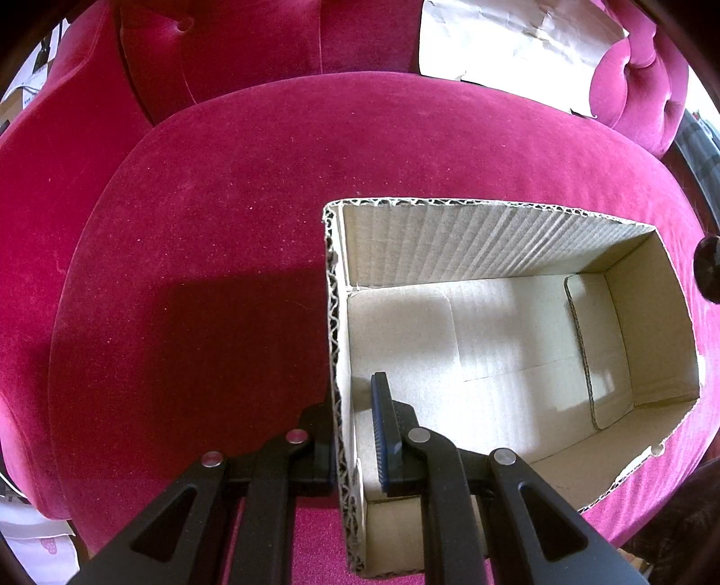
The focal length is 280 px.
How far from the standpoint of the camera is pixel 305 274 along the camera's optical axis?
0.15 meters

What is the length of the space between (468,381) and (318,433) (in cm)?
8.4

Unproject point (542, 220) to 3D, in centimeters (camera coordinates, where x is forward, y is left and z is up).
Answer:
(9.6, -8.2, 4.0)

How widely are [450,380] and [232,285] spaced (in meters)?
0.13

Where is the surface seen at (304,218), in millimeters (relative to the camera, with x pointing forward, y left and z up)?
(163, 32, 58)

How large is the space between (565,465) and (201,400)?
213 mm

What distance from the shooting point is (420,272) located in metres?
0.13

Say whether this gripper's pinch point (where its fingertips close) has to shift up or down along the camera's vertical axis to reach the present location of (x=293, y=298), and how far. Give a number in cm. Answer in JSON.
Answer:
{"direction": "up", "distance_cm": 4.2}

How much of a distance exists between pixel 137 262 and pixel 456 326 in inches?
8.75

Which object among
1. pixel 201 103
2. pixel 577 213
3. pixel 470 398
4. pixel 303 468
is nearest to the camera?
pixel 303 468

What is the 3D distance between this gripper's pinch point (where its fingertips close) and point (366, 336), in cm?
2.4

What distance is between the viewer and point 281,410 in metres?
0.13

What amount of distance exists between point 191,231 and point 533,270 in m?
0.23

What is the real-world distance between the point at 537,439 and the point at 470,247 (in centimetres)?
11.1

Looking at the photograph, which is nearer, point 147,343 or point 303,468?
point 303,468

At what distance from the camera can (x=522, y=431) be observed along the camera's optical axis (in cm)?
11.8

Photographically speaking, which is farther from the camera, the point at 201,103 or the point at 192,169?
the point at 201,103

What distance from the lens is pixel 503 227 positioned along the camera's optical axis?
4.03 inches

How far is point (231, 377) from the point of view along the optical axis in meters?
0.13

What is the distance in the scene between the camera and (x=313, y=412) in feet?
0.30

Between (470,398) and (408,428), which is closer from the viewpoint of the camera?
(408,428)

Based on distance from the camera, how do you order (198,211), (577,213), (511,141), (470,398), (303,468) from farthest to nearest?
(511,141) > (198,211) > (470,398) > (577,213) > (303,468)

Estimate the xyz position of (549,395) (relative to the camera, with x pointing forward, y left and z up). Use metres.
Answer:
(0.124, -0.111, -0.048)

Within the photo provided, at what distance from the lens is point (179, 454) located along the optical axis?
0.382 feet

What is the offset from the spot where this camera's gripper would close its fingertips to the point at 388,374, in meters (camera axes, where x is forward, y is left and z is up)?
(0.001, -0.016, 0.004)

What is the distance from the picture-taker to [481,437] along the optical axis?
119 millimetres

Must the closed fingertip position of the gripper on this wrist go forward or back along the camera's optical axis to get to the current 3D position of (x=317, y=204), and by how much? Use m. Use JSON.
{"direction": "forward", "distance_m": 0.036}
